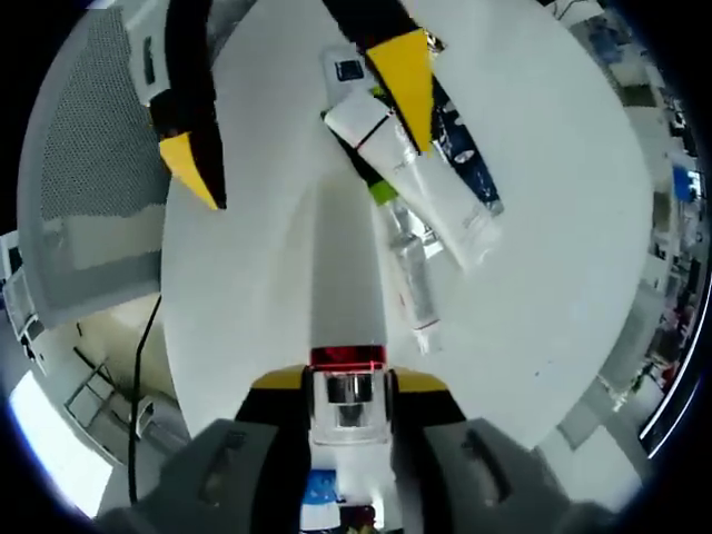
At what distance from the camera does pixel x=253, y=354 appear in cm?
22.8 centimeters

Could you estimate how far the desk at x=246, y=278 is from the camera in cm?
20.3 centimeters

Based on this photo, what's the distance between the desk at x=246, y=278 and pixel x=253, y=354 in cm?
9.0 centimeters

Estimate how far from the lens pixel x=312, y=290 is. (Unit: cm)
21.1 centimeters

Assess if pixel x=170, y=382 is at a larger distance from the camera than pixel x=294, y=286. (yes/no)
yes

